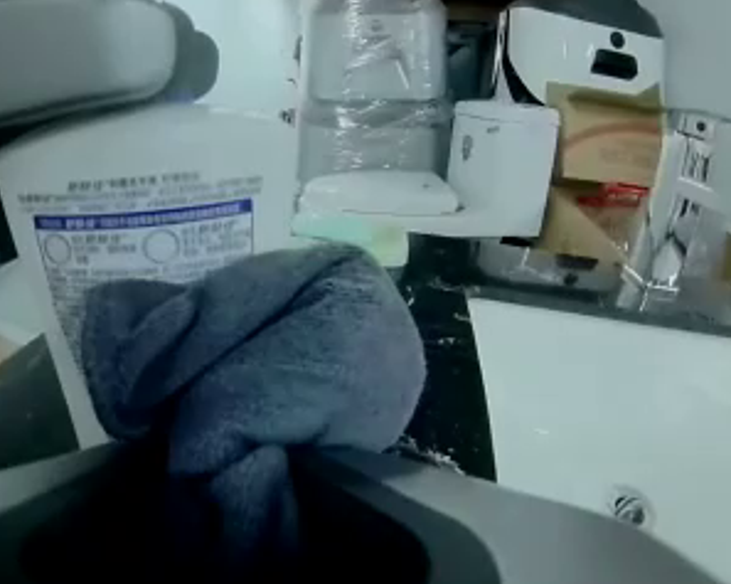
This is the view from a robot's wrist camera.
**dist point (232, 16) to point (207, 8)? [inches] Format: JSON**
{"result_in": 18}

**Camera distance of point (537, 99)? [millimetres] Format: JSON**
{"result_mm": 1095}

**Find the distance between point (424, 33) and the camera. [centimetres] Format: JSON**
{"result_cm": 110}

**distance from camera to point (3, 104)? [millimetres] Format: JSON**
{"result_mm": 48}

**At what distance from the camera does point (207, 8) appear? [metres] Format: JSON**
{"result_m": 2.40}

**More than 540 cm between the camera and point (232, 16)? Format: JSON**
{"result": false}

